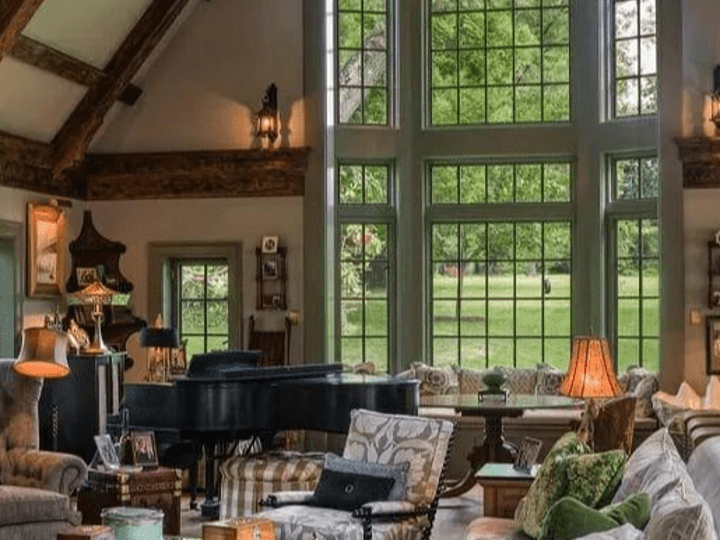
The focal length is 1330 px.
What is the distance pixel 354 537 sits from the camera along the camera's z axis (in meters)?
6.45

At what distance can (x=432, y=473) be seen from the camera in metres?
7.12

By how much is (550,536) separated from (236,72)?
810 centimetres

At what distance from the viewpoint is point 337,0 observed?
1221cm

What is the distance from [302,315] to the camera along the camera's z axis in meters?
12.0

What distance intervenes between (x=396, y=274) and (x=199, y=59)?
2.69 m

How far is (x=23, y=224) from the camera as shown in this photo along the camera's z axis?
10.9 metres

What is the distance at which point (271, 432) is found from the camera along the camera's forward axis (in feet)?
29.8

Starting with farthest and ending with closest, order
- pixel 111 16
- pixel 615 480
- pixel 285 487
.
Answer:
pixel 111 16 → pixel 285 487 → pixel 615 480

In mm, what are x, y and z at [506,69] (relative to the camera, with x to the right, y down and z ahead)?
(1345, -1851, 12373)

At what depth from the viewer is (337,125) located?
1220cm

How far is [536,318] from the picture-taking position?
1226cm

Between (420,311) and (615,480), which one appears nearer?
(615,480)

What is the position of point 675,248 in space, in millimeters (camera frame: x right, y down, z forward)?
(2668, -186, 11521)

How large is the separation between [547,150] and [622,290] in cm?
143

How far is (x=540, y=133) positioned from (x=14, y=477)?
6.29 m

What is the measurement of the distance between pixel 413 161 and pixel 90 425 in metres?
4.43

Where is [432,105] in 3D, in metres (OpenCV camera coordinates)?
(0.67, -1.53, 12.48)

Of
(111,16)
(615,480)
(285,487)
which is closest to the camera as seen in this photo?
(615,480)

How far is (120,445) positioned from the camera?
27.1ft

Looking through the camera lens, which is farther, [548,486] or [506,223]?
[506,223]

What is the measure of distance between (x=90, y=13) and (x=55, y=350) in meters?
4.75

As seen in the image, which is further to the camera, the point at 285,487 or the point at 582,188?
the point at 582,188
